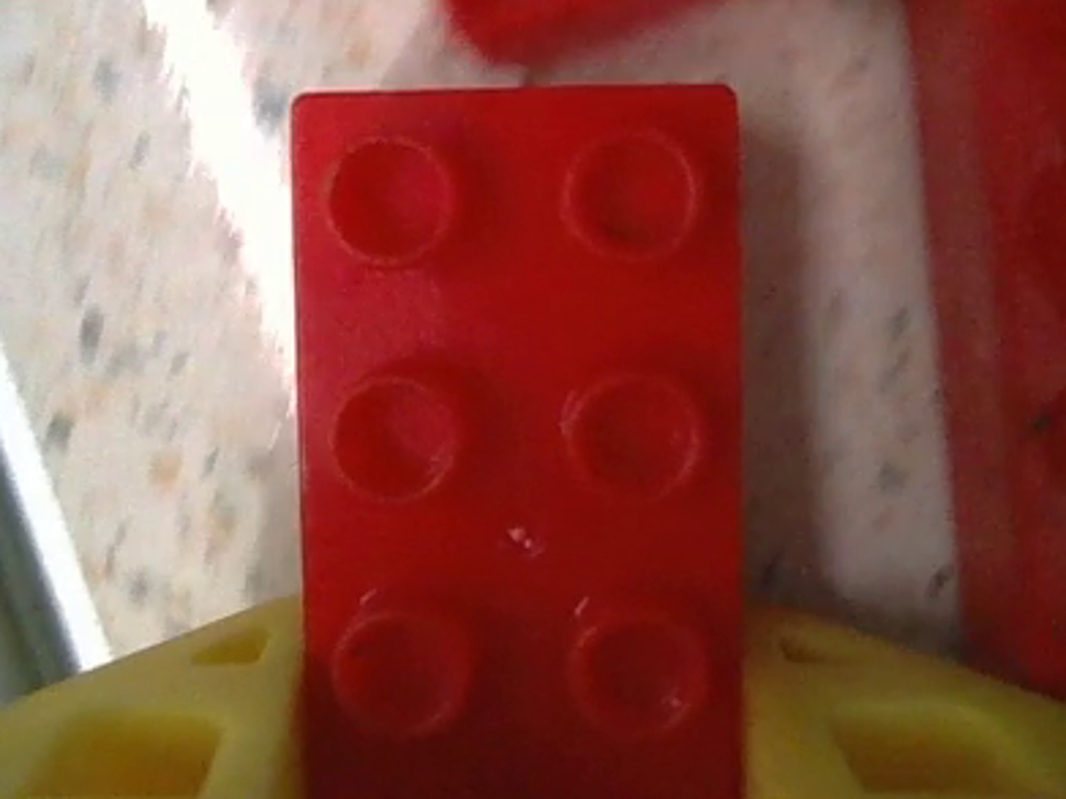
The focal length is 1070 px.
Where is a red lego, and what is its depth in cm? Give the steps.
Position in the image: (522, 290)
Opposite edges: (303, 502), (739, 493)
Apparent span = sqrt((739 - 303)^2 + (502 - 493)^2) = 436 px
Physical span ≈ 3.1 cm
Depth = focal length * physical span / apparent span = 1070 * 3.1 / 436 = 7.6 cm
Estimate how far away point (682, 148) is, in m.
0.073
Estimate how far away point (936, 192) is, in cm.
8.7
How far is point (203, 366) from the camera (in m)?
0.099
